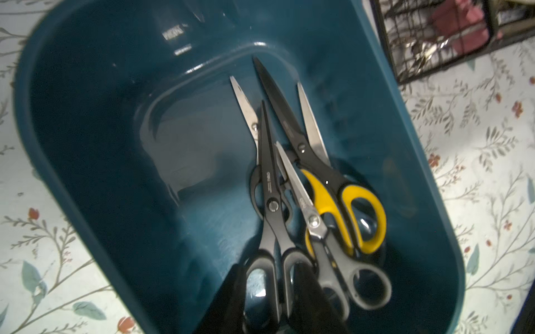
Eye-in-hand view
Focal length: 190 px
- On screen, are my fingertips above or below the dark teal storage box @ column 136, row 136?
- In the image, the fingertips are below the dark teal storage box @ column 136, row 136.
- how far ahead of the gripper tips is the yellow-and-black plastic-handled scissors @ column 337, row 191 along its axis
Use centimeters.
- 5.1 centimeters more.
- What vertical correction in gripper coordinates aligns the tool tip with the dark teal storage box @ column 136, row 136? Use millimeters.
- It's 47 millimeters up.
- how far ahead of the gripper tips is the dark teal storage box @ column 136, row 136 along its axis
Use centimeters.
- 6.4 centimeters more.
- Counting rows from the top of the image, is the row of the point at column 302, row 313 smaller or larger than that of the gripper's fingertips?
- The row number is larger for the point at column 302, row 313.
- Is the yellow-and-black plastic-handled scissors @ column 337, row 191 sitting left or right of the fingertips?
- I'd say right.
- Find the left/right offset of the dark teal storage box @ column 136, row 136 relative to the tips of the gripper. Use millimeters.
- 92 millimeters left or so.
